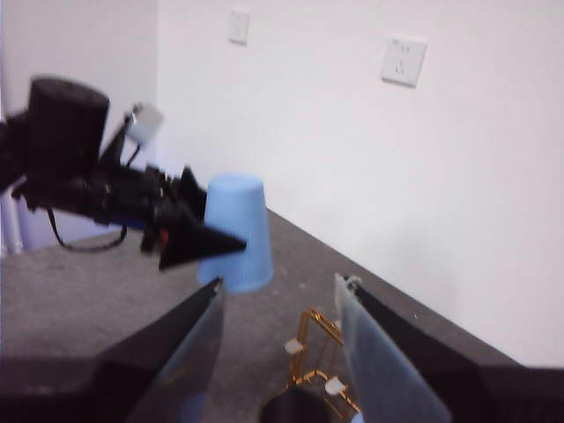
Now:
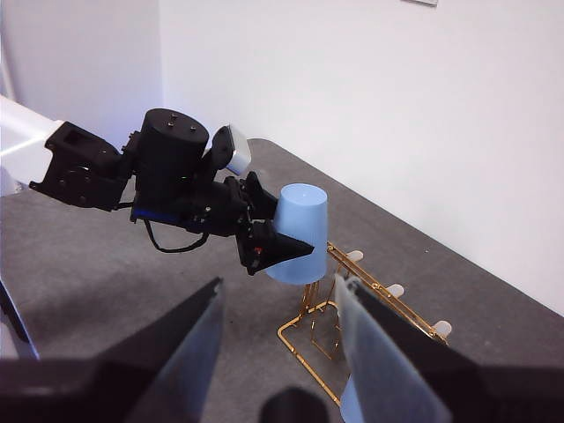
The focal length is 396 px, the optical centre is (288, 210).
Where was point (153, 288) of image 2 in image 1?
hidden
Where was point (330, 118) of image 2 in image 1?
[317, 183]
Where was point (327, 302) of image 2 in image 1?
[315, 372]
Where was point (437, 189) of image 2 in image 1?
[422, 253]
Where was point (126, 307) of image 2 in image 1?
hidden
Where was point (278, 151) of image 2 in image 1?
[266, 213]
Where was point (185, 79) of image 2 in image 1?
[178, 144]
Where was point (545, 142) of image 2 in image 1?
[522, 210]
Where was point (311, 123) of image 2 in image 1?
[299, 188]
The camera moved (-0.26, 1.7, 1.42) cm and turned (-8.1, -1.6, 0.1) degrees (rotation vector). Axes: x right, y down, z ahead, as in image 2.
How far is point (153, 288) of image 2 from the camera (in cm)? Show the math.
Same point in image 1: hidden, so can't triangulate
Estimated depth ≈ 68.5 cm
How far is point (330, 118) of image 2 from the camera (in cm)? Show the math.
Same point in image 1: (317, 183)
Lens distortion: small
Without the rotation = (317, 183) rotated by (8.1, 1.6, -0.1) degrees = (329, 126)
Disparity in y = 126 - 118 = 8 px, too small to triangulate
Estimated depth ≈ 100.4 cm
